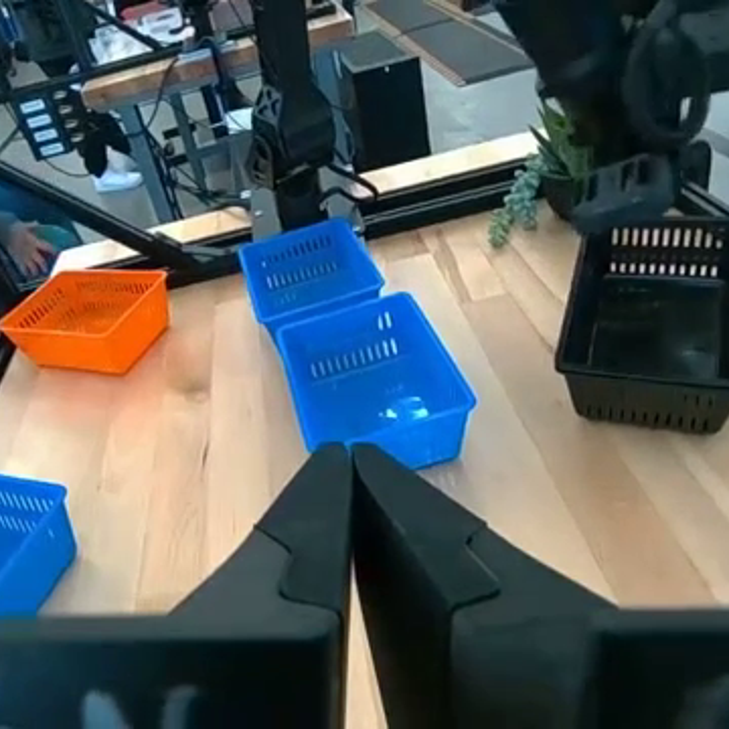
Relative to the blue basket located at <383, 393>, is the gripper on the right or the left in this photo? left
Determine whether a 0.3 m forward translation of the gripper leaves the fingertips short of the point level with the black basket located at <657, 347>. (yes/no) yes
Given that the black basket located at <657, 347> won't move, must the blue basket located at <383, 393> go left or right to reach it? right
